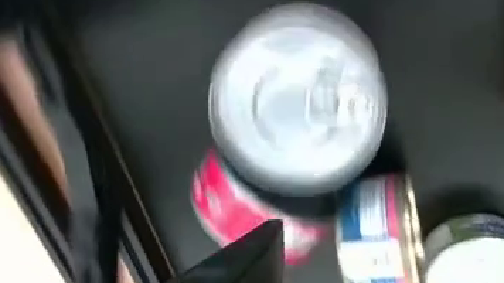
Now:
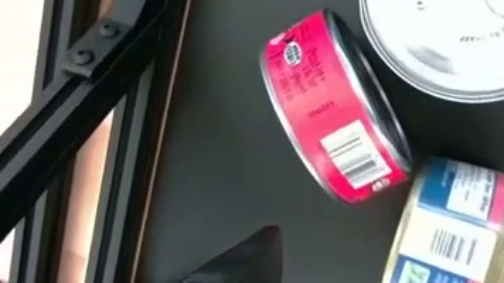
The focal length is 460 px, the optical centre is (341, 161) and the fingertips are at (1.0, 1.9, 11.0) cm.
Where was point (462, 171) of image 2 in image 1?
[362, 200]
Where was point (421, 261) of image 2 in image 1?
[363, 280]
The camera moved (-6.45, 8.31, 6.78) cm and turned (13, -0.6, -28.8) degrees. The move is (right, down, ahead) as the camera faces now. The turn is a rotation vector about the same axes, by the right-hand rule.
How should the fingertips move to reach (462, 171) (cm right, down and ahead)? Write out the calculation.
Same point in image 1: (362, 200)
Lens distortion: small
Without the rotation = (362, 200) rotated by (-13, 0.6, 28.8) degrees = (319, 312)
Disparity in x = 319 - 462 = -143 px
Pixels from centre = 319 - 341 = -22 px
Depth = (focal length * move right - pixels from centre * move ahead) / disparity = (460 * (-6.45) - (-22) * 6.78) / (-143) = (-2967 - (-149.16)) / (-143) = -2817.84 / (-143) = 19.7 cm
Right of the camera = (x - centre x) * depth / focal length = (462 - 341) * 19.7 / 460 = 5.2 cm
Down from the camera = (y - centre y) * depth / focal length = (171 - 161) * 19.7 / 460 = 0.4 cm
Offset = (right, down, depth) - fingertips = (5.2, 0.4, 19.7) - (1.0, 1.9, 11.0) = (4.2, -1.5, 8.7) cm
Would closing now pinch that exact spot? no
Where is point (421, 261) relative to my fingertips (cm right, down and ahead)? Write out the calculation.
Same point in image 1: (363, 280)
Lens distortion: small
Without the rotation = (363, 280) rotated by (-13, 0.6, 28.8) degrees = (277, 392)
Disparity in x = 277 - 421 = -144 px
Pixels from centre = 277 - 341 = -64 px
Depth = (focal length * move right - pixels from centre * move ahead) / disparity = (460 * (-6.45) - (-64) * 6.78) / (-144) = (-2967 - (-433.92)) / (-144) = -2533.08 / (-144) = 17.6 cm
Right of the camera = (x - centre x) * depth / focal length = (421 - 341) * 17.6 / 460 = 3.1 cm
Down from the camera = (y - centre y) * depth / focal length = (261 - 161) * 17.6 / 460 = 3.8 cm
Offset = (right, down, depth) - fingertips = (3.1, 3.8, 17.6) - (1.0, 1.9, 11.0) = (2.1, 1.9, 6.6) cm
Would closing now pinch that exact spot? no
